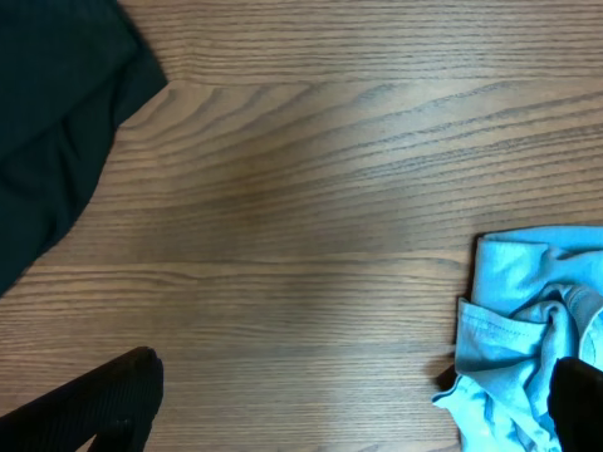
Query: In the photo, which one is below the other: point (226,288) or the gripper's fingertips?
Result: the gripper's fingertips
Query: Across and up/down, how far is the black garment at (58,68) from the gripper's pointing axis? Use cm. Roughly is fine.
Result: 19 centimetres to the left and 5 centimetres up
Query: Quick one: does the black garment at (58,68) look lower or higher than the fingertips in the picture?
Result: higher
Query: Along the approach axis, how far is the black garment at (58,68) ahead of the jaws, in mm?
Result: 195 millimetres
